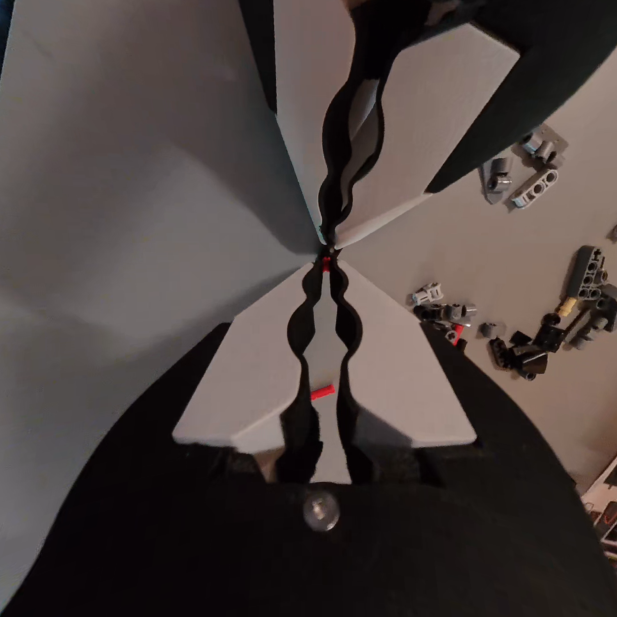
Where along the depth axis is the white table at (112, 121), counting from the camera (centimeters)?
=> Approximately 13.5 cm.
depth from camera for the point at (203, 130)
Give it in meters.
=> 0.139 m or so.
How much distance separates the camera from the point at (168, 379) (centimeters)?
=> Roughly 7.9 cm.
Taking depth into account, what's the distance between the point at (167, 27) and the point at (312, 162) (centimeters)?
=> Roughly 8.6 cm in a straight line.
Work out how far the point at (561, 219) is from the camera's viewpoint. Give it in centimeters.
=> The depth is 16.7 cm.
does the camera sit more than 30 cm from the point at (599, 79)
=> No.
